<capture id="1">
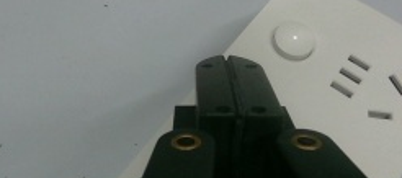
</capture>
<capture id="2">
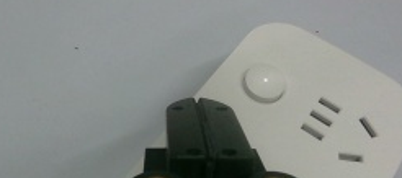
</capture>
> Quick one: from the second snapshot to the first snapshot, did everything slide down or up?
up
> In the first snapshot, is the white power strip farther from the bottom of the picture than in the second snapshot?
yes
